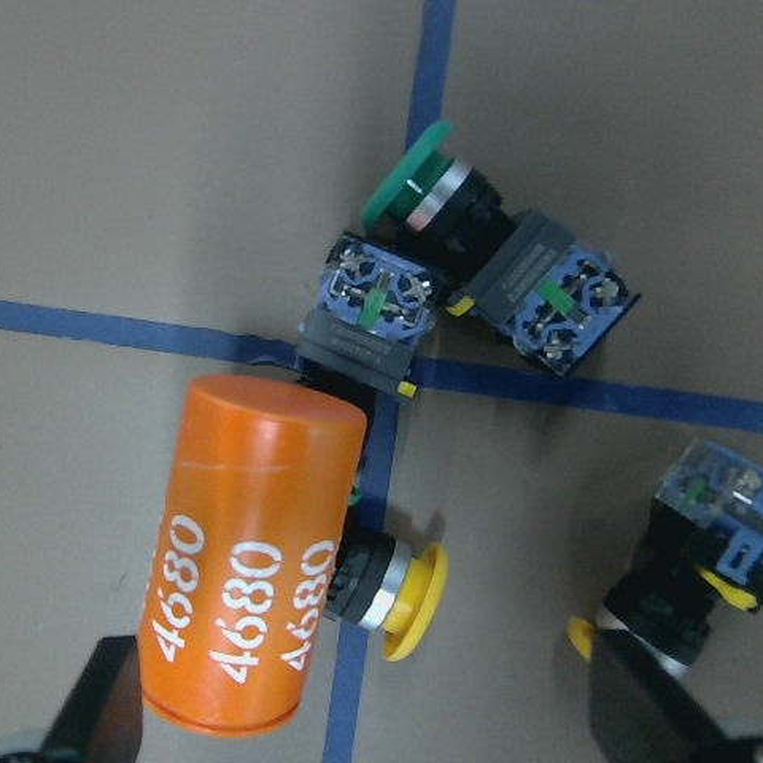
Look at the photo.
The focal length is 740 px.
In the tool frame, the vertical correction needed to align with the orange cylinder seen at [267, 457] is 3.9 cm up.
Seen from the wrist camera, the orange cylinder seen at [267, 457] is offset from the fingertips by 2.0 cm left.
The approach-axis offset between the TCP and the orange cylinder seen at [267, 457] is 1.4 cm.
